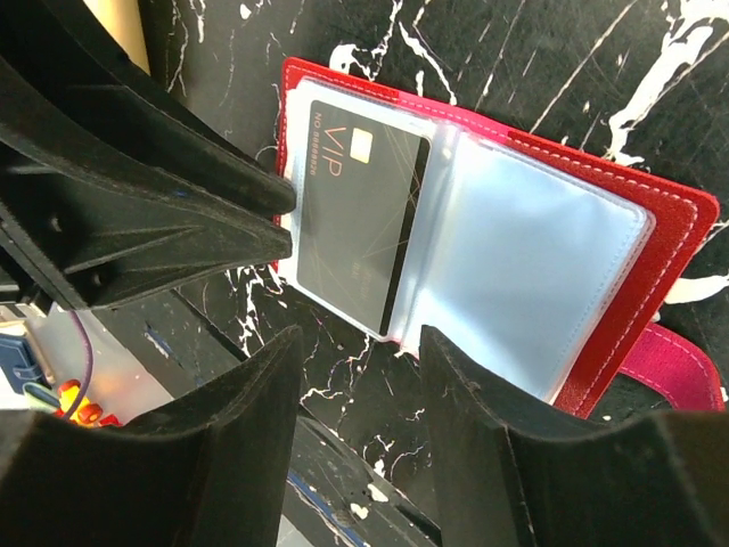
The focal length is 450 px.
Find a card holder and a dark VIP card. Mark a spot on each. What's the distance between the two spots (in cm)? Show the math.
Card holder: at (461, 233), depth ≈ 15.2 cm
Dark VIP card: at (366, 164), depth ≈ 17.0 cm
Gap across the image ≈ 4.3 cm
Depth gap = 17.0 - 15.2 = 1.8 cm
Distance = √(gap across the image² + depth gap²) = √(4.3² + 1.8²) = 4.7 cm
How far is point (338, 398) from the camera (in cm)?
25.2
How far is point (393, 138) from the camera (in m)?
0.159
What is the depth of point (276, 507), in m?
0.107
